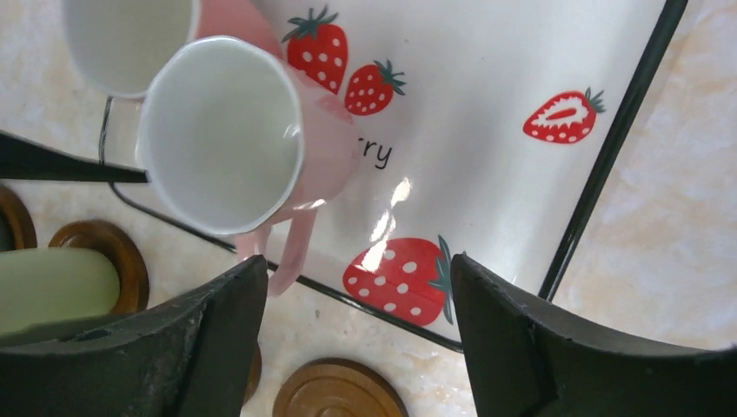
Are my fingertips within 9 cm of the pink cup at (123, 34)? Reply YES or NO.
NO.

How far is it, along the gripper's heading, from the fingertips to the strawberry-print tray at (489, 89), in centimeters? No need to be exact. Leave out the unit.
13

In this image, how far are the gripper's fingertips from the coaster at (334, 387), in centimeters? No need to be exact. Leave out the unit.
17

sideways move needed to align with the strawberry-print tray, in centimeters? No need to be exact.
8 to the right

